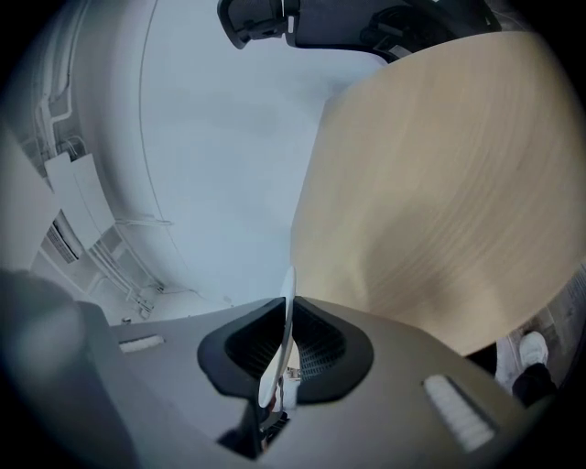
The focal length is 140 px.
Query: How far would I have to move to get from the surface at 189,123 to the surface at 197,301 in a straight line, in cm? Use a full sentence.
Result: The direct distance between the surface at 189,123 and the surface at 197,301 works out to 317.1 centimetres.
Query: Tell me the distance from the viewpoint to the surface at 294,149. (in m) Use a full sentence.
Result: The surface at 294,149 lies at roughly 0.773 metres from the camera.
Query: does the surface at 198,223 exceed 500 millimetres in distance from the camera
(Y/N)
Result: Y.
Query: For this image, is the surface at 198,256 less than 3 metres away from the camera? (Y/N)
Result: Y.
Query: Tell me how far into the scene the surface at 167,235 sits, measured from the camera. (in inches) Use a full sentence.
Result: The distance from the camera to the surface at 167,235 is 52.8 inches.
